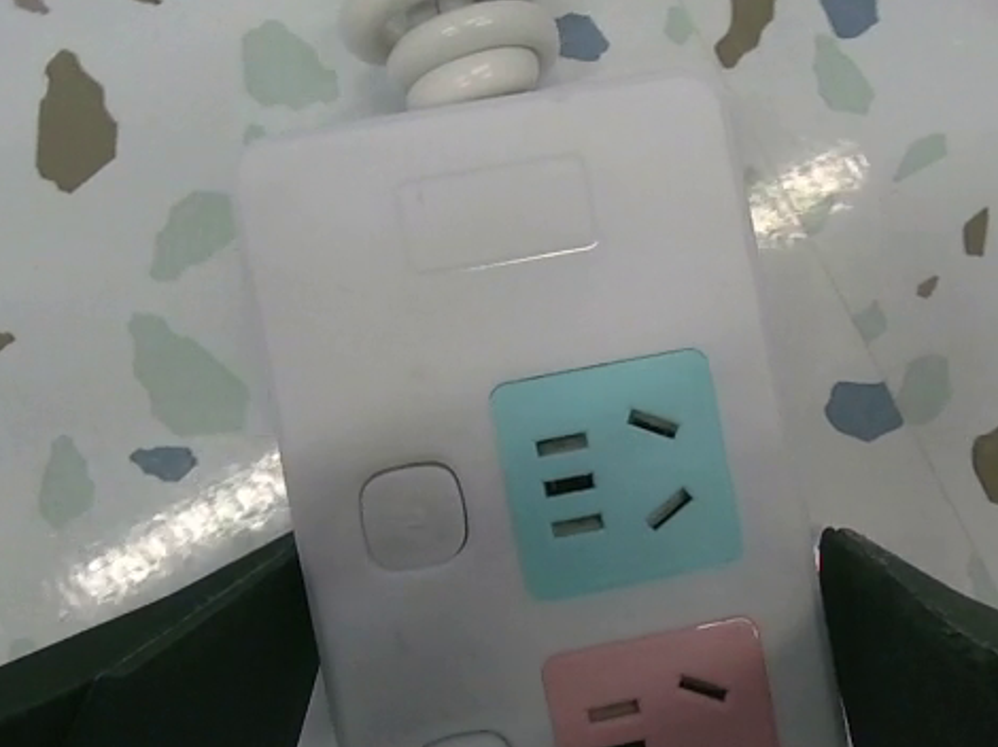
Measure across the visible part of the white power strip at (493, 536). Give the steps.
Actual size ≈ 6.8 cm
Edges: (305, 569), (793, 484)
Apparent size = √((793 − 305)² + (569 − 484)²) = 495 px
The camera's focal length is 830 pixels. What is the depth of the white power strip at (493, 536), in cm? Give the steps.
Depth = focal length × actual size / apparent size = 830 × 6.8 / 495 = 11.4 cm
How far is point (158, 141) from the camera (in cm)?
15.0
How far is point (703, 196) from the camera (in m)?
0.12
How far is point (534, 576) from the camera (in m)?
0.11
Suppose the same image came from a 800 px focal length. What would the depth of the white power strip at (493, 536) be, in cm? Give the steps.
Depth = focal length × actual size / apparent size = 800 × 6.8 / 495 = 11.0 cm
